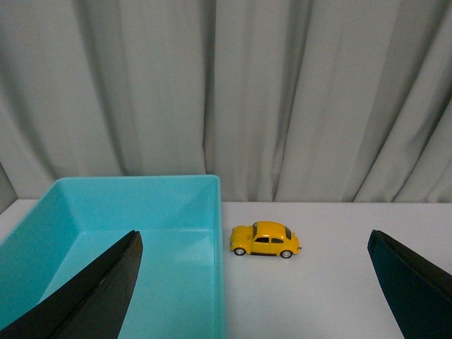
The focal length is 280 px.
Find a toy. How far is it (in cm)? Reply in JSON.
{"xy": [267, 238], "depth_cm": 41.1}
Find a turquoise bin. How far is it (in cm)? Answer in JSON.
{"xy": [83, 215], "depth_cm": 44.9}
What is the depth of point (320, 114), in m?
0.42
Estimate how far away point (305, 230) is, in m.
0.48
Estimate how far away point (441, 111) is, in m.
0.44
